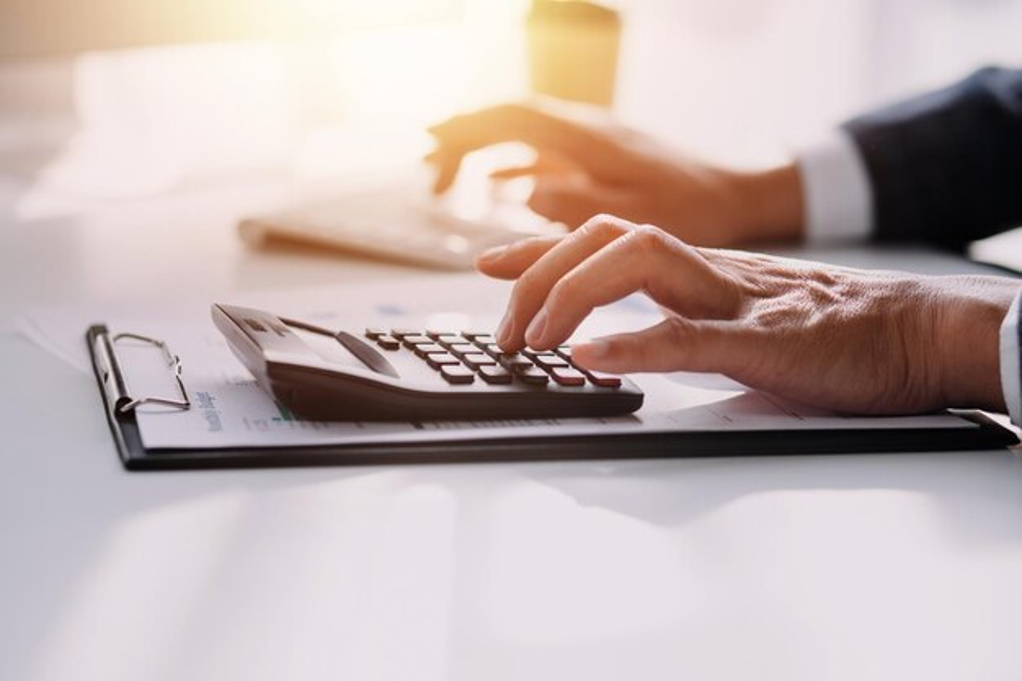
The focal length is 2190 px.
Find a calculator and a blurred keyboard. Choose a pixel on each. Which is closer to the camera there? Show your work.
Calculator: pixel (413, 373), depth ≈ 76.5 cm
Blurred keyboard: pixel (399, 227), depth ≈ 113.4 cm
Comparison: 76.5 < 113.4
Closer to the camera: calculator
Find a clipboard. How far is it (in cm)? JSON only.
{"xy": [497, 448], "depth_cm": 72.8}
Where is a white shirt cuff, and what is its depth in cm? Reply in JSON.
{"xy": [835, 190], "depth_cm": 115.7}
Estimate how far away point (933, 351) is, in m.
0.780
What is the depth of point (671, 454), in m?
0.735
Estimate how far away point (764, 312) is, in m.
0.795
